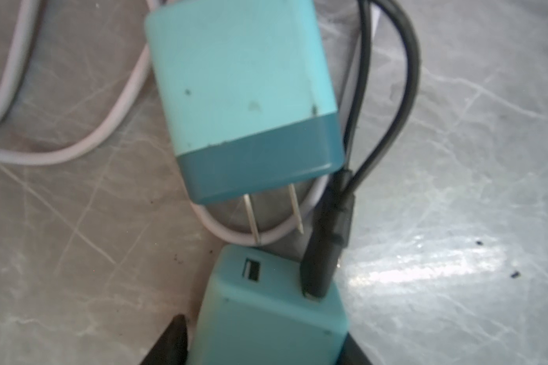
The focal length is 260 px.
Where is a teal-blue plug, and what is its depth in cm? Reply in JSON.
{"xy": [266, 351], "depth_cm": 7.1}
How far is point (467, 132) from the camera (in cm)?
8.2
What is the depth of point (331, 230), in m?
0.072
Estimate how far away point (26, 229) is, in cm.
10.0
